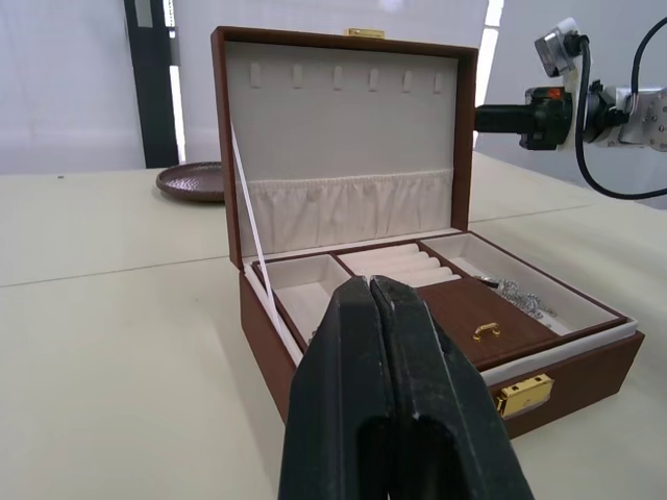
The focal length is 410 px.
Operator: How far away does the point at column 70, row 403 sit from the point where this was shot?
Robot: 9.8 inches
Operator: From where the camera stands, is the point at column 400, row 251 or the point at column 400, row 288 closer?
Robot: the point at column 400, row 288
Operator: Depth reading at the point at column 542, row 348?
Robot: 9.3 inches
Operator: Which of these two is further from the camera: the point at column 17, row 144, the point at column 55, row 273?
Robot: the point at column 17, row 144
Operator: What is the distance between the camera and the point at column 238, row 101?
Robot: 11.5 inches
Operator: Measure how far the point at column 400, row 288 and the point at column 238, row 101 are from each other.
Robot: 9.8 inches
